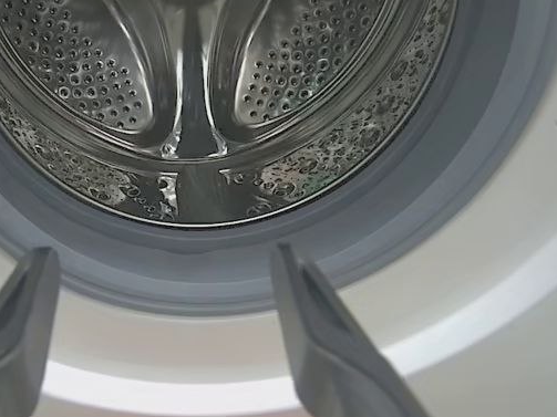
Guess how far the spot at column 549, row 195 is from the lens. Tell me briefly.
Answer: Approximately 0.328m.
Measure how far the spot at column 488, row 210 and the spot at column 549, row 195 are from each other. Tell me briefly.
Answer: Close to 0.031m.
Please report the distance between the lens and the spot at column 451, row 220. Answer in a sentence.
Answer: It's roughly 0.332m from the lens.
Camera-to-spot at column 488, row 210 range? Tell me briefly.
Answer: Roughly 0.331m from the viewpoint.
